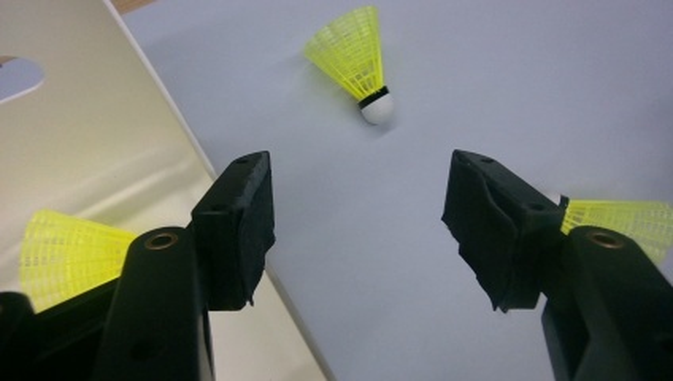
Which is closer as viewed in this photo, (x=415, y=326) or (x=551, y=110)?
(x=415, y=326)

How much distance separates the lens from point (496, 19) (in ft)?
1.079

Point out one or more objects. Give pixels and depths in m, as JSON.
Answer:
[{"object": "white bin", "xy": [100, 126], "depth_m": 0.213}]

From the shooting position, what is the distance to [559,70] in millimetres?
321

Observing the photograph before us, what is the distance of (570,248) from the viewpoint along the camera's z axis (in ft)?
0.231

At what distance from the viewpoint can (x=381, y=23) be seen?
0.315 m

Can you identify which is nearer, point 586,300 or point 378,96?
point 586,300

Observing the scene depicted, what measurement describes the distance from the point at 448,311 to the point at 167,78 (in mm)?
287

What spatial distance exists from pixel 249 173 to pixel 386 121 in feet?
0.695

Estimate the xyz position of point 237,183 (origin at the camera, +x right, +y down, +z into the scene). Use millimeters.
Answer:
(-26, -2, 89)

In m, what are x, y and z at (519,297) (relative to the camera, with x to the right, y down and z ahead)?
(0.044, 0.025, 0.081)

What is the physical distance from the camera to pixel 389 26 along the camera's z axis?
31.5cm

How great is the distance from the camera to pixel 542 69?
319 millimetres

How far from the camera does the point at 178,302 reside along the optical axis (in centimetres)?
5.8

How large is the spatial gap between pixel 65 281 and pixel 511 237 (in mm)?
219

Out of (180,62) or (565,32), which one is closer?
(180,62)

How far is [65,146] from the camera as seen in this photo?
21.3cm

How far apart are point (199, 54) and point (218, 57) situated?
0.053 feet
